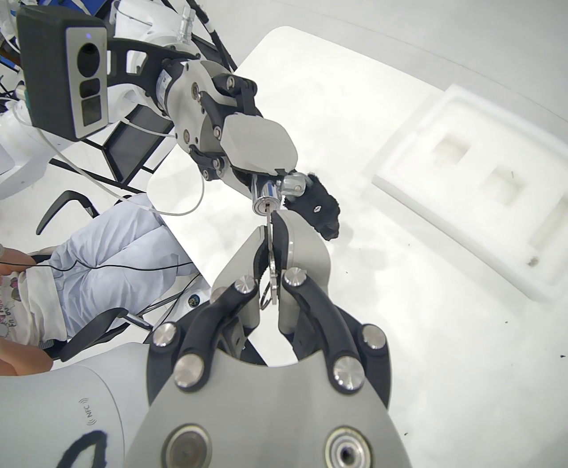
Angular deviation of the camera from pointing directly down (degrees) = 20
